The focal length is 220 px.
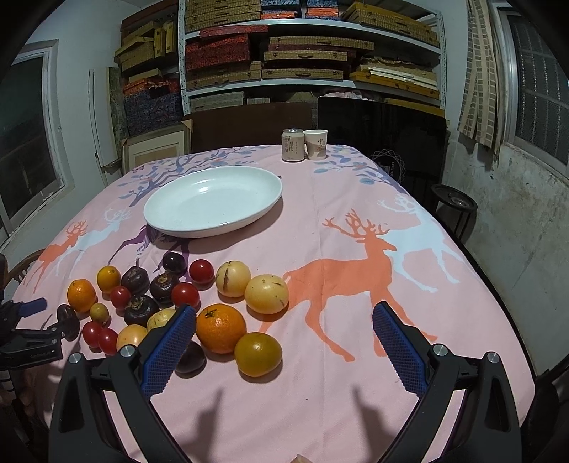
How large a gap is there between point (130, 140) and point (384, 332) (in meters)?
1.934

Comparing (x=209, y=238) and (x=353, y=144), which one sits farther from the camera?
(x=353, y=144)

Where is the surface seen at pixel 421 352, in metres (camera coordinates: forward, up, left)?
(0.063, -0.041, -0.051)

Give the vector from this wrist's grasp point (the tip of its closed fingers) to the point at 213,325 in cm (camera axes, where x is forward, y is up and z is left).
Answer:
(3.3, -3.0, 6.0)

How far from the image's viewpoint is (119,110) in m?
1.150

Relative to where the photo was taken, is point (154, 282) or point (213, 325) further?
point (154, 282)

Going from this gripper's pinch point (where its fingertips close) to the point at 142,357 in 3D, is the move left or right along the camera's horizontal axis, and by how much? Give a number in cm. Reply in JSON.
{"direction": "left", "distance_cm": 5.5}

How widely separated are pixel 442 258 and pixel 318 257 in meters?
0.179

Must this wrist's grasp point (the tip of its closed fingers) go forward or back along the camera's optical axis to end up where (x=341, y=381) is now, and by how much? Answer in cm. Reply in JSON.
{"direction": "forward", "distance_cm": 2.1}

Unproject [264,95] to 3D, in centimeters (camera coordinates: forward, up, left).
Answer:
(126.8, 101.9, 15.2)

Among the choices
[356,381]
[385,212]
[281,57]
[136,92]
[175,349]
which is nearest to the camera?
[175,349]

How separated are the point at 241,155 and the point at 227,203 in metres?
0.342

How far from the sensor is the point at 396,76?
102.4 cm

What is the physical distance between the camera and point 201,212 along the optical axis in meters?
0.366

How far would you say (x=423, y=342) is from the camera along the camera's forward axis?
6.8 cm

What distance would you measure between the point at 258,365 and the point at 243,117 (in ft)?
4.895

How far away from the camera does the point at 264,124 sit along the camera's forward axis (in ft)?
4.291

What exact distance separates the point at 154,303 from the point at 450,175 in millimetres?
1900

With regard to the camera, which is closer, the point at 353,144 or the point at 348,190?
the point at 348,190

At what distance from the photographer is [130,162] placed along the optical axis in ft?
4.307

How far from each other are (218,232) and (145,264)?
0.122m

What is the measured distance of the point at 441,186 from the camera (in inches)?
48.51

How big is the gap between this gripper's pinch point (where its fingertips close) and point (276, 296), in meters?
0.073

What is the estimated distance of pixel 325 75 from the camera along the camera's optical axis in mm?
1110

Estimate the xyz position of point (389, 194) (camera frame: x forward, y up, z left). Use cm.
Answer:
(40.6, 9.9, -21.3)

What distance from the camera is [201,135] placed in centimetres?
132.3

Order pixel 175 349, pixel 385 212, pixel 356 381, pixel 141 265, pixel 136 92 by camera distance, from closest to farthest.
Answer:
pixel 175 349 → pixel 356 381 → pixel 141 265 → pixel 385 212 → pixel 136 92
